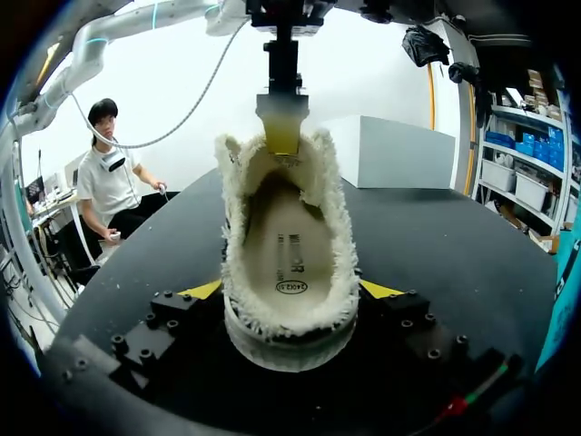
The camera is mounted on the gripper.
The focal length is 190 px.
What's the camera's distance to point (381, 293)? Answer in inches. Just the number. 3.3
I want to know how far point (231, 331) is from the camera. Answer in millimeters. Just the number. 77
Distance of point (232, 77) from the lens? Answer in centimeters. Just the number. 107.8
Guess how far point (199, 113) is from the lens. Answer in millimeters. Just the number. 1161
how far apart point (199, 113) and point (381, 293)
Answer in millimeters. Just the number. 1542
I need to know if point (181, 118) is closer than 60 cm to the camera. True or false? False
